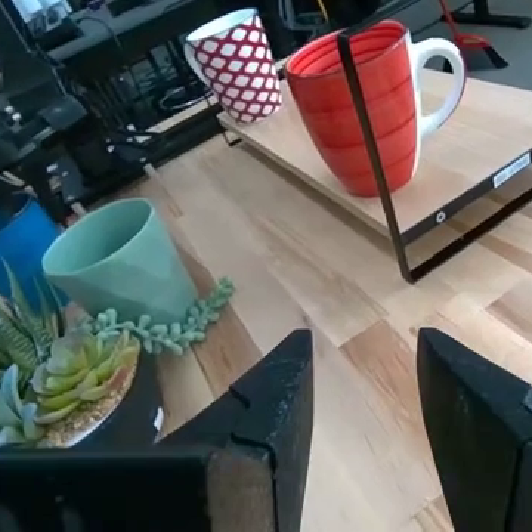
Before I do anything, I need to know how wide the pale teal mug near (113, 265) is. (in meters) 0.078
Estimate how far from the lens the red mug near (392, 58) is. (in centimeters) 29.6
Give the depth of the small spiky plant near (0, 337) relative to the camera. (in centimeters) 27.5
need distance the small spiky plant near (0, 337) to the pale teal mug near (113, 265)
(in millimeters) 77
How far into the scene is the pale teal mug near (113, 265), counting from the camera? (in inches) 12.7
